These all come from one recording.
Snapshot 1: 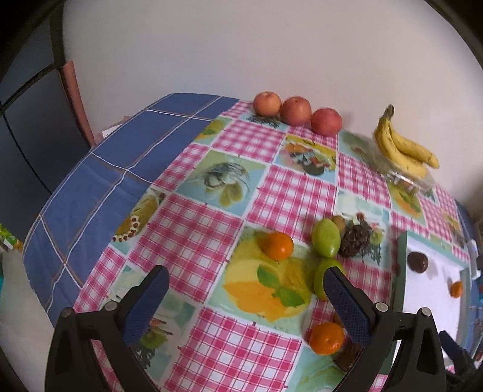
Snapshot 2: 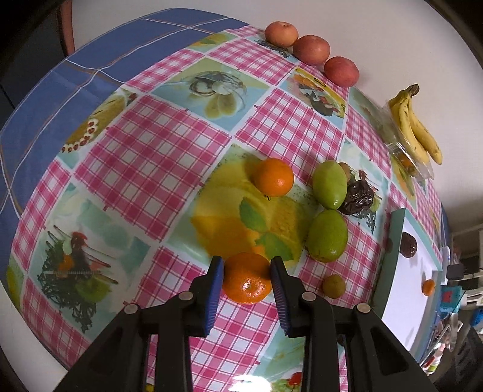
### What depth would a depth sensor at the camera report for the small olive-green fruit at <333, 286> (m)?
Close to 0.147 m.

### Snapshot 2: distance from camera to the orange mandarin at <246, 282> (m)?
Somewhere near 0.111 m.

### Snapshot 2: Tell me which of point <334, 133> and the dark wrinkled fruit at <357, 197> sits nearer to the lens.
Pretty sure it's the dark wrinkled fruit at <357, 197>.

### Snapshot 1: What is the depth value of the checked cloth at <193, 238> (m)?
About 0.225 m from the camera.

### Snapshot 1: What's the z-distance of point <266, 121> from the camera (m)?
0.392 m, roughly.

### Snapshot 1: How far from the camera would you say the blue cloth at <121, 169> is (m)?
0.293 m or so.

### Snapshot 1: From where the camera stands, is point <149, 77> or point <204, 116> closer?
Point <204, 116> is nearer.

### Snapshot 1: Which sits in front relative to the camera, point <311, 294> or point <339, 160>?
Point <311, 294> is closer to the camera.

